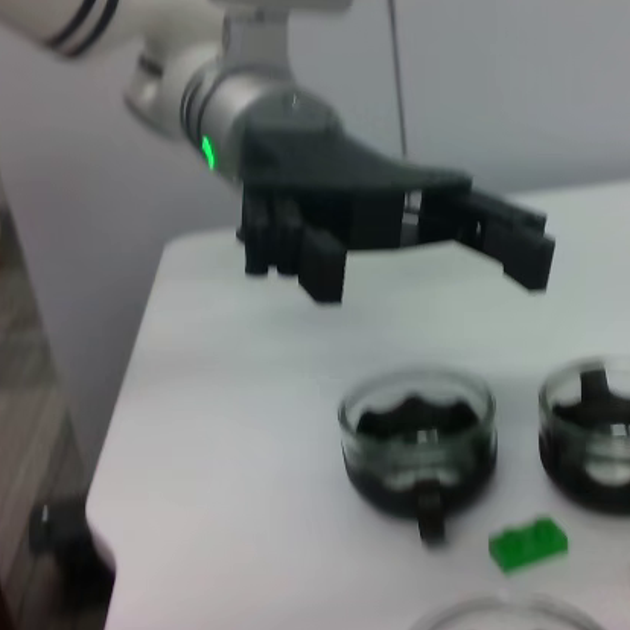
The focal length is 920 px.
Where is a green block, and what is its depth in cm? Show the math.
Pixel: (524, 547)
Edges: (493, 556), (561, 532)
Apparent span = √((561 − 493)² + (556 − 532)²) = 72 px
True span ≈ 3.2 cm
Depth = focal length × true span ÷ apparent span = 920 × 3.2 ÷ 72 = 40.9 cm
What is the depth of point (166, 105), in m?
0.49
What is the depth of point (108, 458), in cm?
51.5
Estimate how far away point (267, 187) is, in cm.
36.7
